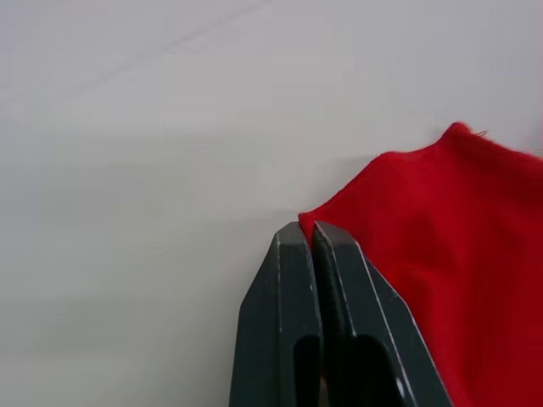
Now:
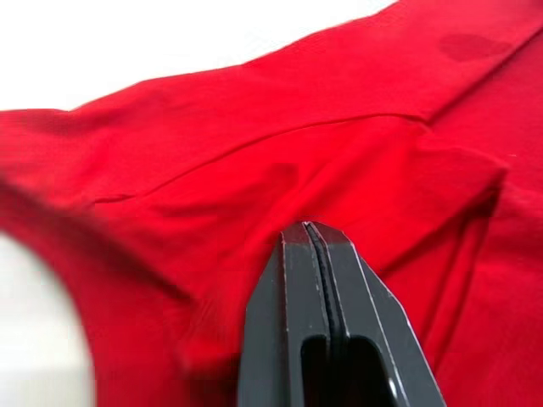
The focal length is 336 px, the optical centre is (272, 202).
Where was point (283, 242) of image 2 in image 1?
on the gripper
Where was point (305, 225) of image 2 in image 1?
moved
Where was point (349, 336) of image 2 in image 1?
on the gripper
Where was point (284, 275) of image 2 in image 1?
on the gripper
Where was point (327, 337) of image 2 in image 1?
on the gripper
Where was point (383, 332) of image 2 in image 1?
on the gripper
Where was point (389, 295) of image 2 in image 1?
on the gripper
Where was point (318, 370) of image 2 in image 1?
on the gripper
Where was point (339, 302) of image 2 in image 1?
on the gripper
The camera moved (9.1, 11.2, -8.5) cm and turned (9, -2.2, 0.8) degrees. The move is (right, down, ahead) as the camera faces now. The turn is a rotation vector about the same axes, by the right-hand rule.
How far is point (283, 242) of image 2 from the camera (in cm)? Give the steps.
Same point in image 1: it moves with the camera, so can't triangulate
Depth ≈ 7.5 cm
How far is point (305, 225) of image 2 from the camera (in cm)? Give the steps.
Same point in image 1: it moved, so can't triangulate
Depth ≈ 8.8 cm
